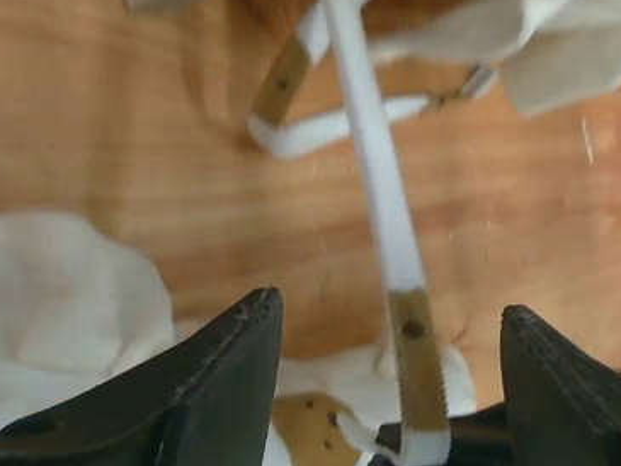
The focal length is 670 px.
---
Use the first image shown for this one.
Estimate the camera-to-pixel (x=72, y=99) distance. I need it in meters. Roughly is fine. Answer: approximately 0.22 m
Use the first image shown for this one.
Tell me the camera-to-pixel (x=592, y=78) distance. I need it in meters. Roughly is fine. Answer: approximately 0.23 m
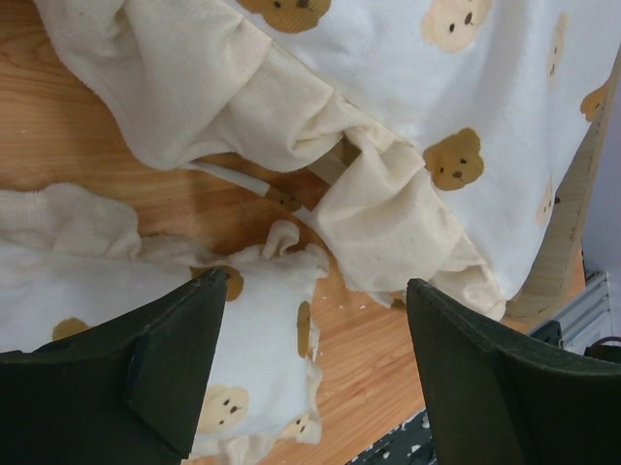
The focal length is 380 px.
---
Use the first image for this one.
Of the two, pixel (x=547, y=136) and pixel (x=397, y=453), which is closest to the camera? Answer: pixel (x=397, y=453)
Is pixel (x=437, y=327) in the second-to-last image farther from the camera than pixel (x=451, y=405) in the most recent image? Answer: yes
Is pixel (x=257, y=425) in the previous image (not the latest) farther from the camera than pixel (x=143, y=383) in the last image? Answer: yes
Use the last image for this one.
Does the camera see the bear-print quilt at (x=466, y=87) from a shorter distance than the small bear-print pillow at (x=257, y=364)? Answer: yes
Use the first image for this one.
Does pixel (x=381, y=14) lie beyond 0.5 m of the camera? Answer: no
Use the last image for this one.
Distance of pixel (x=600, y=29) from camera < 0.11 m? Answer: no
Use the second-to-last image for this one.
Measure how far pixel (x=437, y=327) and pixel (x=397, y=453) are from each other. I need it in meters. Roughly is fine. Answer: approximately 0.17 m
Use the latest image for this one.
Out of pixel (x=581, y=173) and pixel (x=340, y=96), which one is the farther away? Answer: pixel (x=581, y=173)
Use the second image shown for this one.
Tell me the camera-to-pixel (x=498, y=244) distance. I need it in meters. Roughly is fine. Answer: approximately 0.24 m
